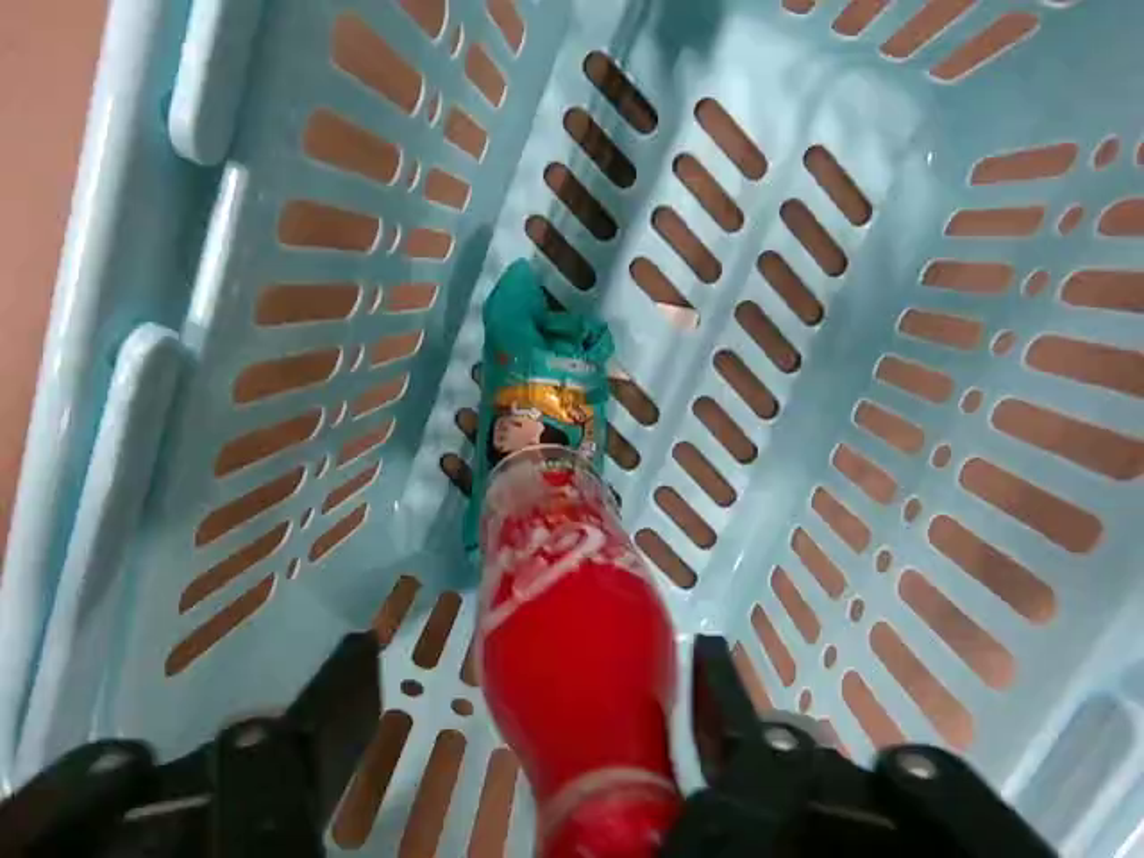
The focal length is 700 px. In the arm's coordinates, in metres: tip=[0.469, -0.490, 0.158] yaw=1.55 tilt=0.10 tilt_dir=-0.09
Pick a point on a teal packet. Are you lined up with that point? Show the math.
Teal packet: pixel (538, 360)
Where the gripper would land: (538, 663)
Gap right in the picture ≈ -0.007 m
Gap up in the picture ≈ 0.056 m
Picture right, in the arm's axes = (cos(yaw), sin(yaw)) = (cos(1.55), sin(1.55)) = (0.021, 1.000)
Picture up, in the arm's axes = (-sin(yaw), cos(yaw)) = (-1.000, 0.021)
Move = gap right · picture right + gap up · picture up = -0.007 · (0.021, 1.000) + 0.056 · (-1.000, 0.021) = (-0.056, -0.006) m
Target = tip + move = (0.469, -0.490) + (-0.056, -0.006) = (0.413, -0.496) m
Distance to move = √((-0.056)² + (-0.006)²) = 0.056 m
Lined up (within 0.02 m)? 0.056 ≥ 0.02, so no
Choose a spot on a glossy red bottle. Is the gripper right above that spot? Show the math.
Glossy red bottle: pixel (572, 680)
Where the gripper would land: (538, 663)
Gap right in the picture ≈ 0.008 m
Gap up in the picture ≈ 0.012 m, ignoring height (the point only appears below the landing spot because of the viewpoint)
Picture right, in the arm's axes = (cos(yaw), sin(yaw)) = (cos(1.55), sin(1.55)) = (0.021, 1.000)
Picture up, in the arm's axes = (-sin(yaw), cos(yaw)) = (-1.000, 0.021)
Move = gap right · picture right + gap up · picture up = 0.008 · (0.021, 1.000) + 0.012 · (-1.000, 0.021) = (-0.012, 0.008) m
Target = tip + move = (0.469, -0.490) + (-0.012, 0.008) = (0.457, -0.482) m
Distance to move = √((-0.012)² + 0.008²) = 0.014 m
Lined up (within 0.02 m)? 0.014 < 0.02, so yes
